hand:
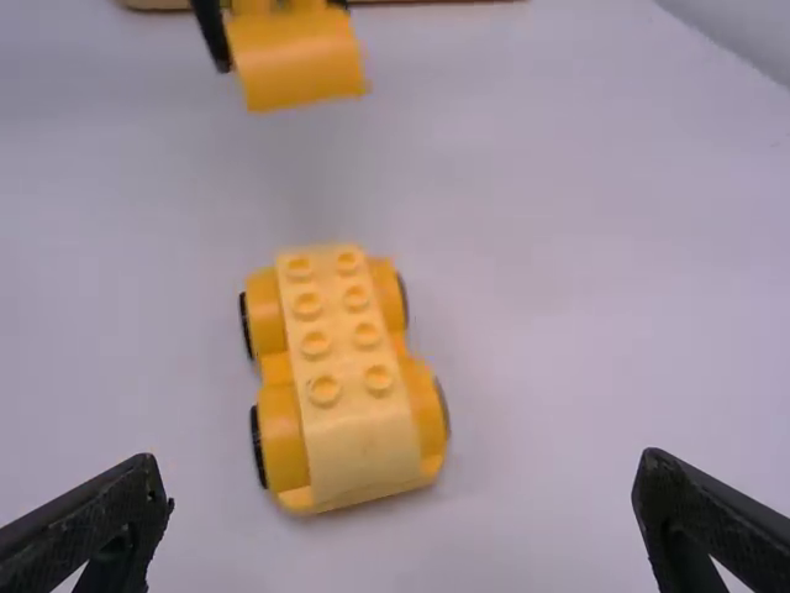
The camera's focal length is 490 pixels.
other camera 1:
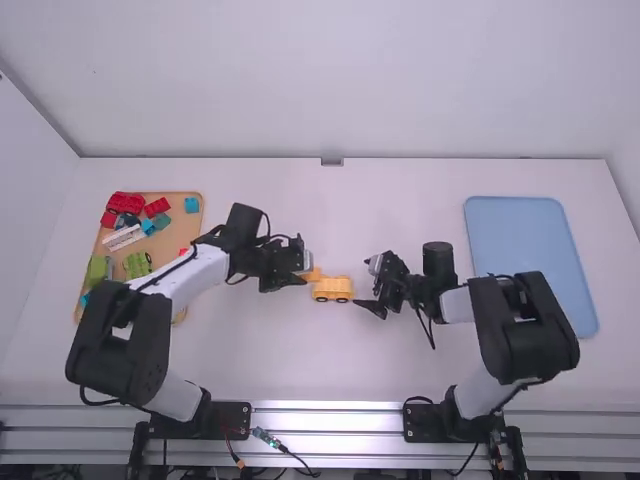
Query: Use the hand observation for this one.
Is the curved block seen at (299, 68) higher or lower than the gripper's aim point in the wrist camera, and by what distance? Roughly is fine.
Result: 7 cm up
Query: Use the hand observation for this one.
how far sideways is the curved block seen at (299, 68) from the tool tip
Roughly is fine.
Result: 3 cm to the left
